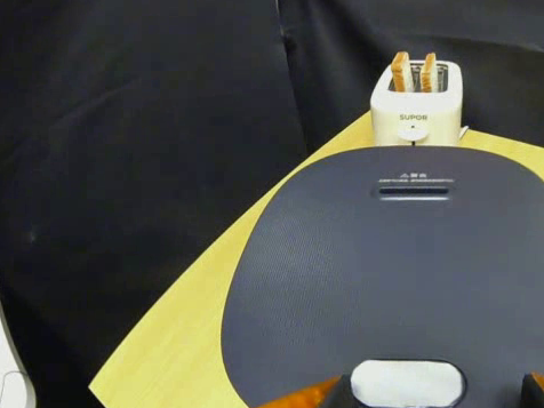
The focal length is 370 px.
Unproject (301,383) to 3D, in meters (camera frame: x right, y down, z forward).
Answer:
(0.006, 0.095, 0.157)

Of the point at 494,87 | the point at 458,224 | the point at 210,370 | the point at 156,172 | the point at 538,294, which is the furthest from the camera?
the point at 156,172

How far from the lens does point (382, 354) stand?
0.500 feet

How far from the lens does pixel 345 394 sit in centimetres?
13.1

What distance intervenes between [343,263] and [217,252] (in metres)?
0.330

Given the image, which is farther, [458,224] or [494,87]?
[494,87]

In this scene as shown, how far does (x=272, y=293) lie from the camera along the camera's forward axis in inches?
7.88

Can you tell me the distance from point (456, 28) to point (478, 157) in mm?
503

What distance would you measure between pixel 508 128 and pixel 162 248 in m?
0.852

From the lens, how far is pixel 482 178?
8.31 inches

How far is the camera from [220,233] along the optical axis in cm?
98.7

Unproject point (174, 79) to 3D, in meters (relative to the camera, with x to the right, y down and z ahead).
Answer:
(-0.241, -0.293, 0.744)

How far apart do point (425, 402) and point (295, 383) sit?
0.063m

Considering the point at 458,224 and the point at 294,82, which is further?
the point at 294,82

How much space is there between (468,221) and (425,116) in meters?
0.228

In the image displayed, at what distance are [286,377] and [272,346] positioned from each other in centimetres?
2.0

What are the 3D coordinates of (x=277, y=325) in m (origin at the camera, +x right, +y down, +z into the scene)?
(-0.001, 0.070, 0.185)

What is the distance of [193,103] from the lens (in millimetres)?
794

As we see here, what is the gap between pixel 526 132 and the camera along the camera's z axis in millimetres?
559

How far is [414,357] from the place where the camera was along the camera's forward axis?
5.73 inches

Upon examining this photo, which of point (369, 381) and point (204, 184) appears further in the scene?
point (204, 184)

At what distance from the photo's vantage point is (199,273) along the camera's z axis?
48.2cm

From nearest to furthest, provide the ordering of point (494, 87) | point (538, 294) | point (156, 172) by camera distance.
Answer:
point (538, 294) < point (494, 87) < point (156, 172)
